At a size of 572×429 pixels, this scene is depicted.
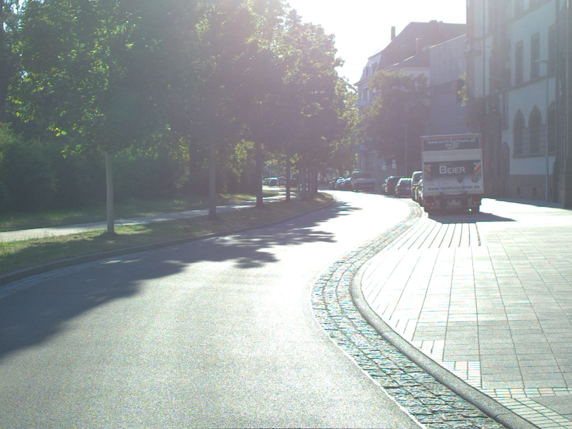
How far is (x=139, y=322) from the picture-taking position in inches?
482

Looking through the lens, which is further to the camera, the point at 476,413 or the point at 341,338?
the point at 341,338

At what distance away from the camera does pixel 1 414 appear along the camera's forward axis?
7.87 m

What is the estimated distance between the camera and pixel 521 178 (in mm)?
74921

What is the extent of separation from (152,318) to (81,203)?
31.9 metres

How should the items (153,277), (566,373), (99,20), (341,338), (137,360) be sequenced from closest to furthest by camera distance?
(566,373), (137,360), (341,338), (153,277), (99,20)

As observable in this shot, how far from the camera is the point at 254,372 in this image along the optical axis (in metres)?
9.46

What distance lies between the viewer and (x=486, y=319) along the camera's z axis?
12446mm

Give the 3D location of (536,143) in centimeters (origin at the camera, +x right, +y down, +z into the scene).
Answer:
(1444, -409, 7068)

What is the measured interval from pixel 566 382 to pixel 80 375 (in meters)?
3.59

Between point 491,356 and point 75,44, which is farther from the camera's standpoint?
point 75,44

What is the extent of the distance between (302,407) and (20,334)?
14.5 ft

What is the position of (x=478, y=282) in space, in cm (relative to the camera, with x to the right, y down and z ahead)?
(254, 89, 1616)

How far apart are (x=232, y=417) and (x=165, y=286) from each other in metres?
8.22

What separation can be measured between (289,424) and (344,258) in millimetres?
13672

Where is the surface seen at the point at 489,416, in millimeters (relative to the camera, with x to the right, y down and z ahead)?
(1333, 1314, 8025)

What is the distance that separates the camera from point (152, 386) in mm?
8836

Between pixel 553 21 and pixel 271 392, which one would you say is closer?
pixel 271 392

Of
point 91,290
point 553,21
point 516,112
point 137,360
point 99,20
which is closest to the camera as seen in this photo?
point 137,360

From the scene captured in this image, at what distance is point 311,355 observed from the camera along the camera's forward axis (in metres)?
10.3

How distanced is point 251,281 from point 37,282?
2.93m

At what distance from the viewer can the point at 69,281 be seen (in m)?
16.8

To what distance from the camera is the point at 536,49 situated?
7080 cm
